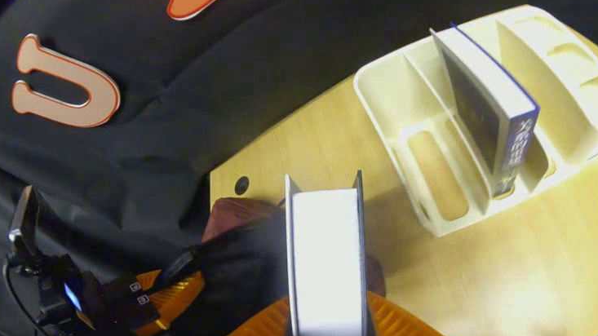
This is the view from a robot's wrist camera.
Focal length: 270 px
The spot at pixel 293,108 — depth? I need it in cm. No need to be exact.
61 cm
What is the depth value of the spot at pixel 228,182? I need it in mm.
684 mm
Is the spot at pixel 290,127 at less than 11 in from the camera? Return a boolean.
False
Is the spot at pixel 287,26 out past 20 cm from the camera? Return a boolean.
True
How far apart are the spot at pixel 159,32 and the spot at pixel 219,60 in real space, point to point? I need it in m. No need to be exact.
0.13 m
